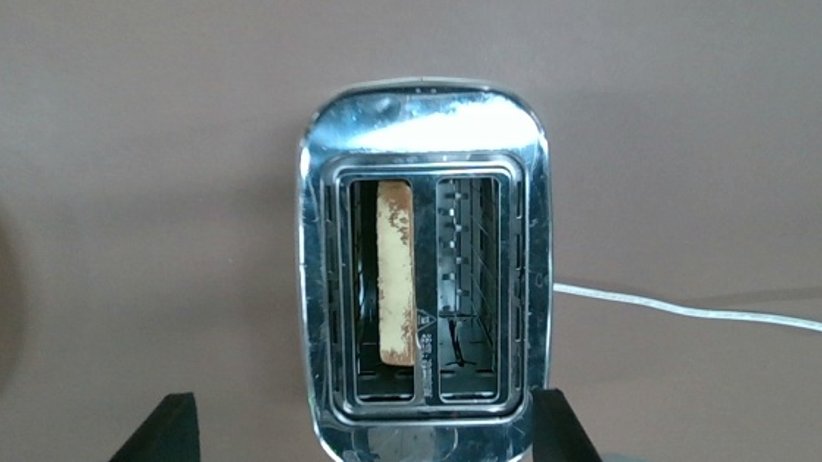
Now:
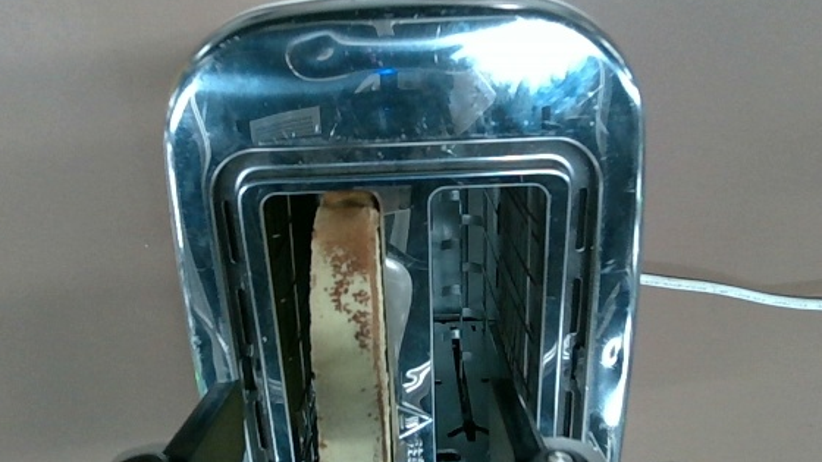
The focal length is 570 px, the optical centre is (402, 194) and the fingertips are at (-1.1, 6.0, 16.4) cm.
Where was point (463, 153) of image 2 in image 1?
[455, 159]
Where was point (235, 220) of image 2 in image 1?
[333, 196]
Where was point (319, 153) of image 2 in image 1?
[381, 157]
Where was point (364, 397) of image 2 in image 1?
[404, 269]
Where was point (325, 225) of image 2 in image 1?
[384, 190]
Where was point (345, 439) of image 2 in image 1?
[394, 292]
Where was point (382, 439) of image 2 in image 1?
[412, 295]
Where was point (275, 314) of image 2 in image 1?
[350, 251]
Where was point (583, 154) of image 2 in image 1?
[516, 161]
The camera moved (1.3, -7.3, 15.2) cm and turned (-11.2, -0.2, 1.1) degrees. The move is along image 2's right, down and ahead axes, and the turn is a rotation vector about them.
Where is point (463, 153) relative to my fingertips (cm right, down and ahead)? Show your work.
In image 1: (455, 159)
Lens distortion: small
Without the rotation = (455, 159) rotated by (11.2, 0.2, -1.1) degrees = (457, 43)
Disparity in y = 43 - 153 = -110 px
Pixels from centre = 43 - 194 = -151 px
Depth = (focal length * move down - pixels from centre * move ahead) / disparity = (570 * (-7.3) - (-151) * 15.2) / (-110) = (-4161 - (-2295.2)) / (-110) = -1865.8 / (-110) = 17.0 cm
Right of the camera = (x - centre x) * depth / focal length = (463 - 402) * 17.0 / 570 = 1.8 cm
Down from the camera = (y - centre y) * depth / focal length = (153 - 194) * 17.0 / 570 = -1.2 cm
Offset = (right, down, depth) - fingertips = (1.8, -1.2, 17.0) - (-1.1, 6.0, 16.4) = (2.9, -7.2, 0.6) cm
Would the fingertips close on that exact spot? no
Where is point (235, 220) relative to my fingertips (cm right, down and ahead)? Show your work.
In image 1: (333, 196)
Lens distortion: small
Without the rotation = (333, 196) rotated by (11.2, 0.2, -1.1) degrees = (333, 85)
Disparity in y = 85 - 220 = -135 px
Pixels from centre = 85 - 194 = -109 px
Depth = (focal length * move down - pixels from centre * move ahead) / disparity = (570 * (-7.3) - (-109) * 15.2) / (-135) = (-4161 - (-1656.8)) / (-135) = -2504.2 / (-135) = 18.5 cm
Right of the camera = (x - centre x) * depth / focal length = (235 - 402) * 18.5 / 570 = -5.4 cm
Down from the camera = (y - centre y) * depth / focal length = (220 - 194) * 18.5 / 570 = 0.8 cm
Offset = (right, down, depth) - fingertips = (-5.4, 0.8, 18.5) - (-1.1, 6.0, 16.4) = (-4.3, -5.2, 2.1) cm
Would the fingertips close on that exact spot? no
